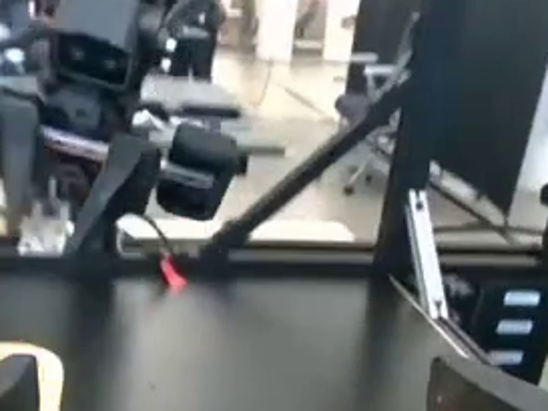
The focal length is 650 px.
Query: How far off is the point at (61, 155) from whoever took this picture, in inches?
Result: 14.4
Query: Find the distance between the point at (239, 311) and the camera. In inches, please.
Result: 26.1
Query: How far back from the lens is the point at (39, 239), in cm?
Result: 72.2
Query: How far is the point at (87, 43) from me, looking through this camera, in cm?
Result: 33.9
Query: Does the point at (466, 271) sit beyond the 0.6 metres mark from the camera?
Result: Yes
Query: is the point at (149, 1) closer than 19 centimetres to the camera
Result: No
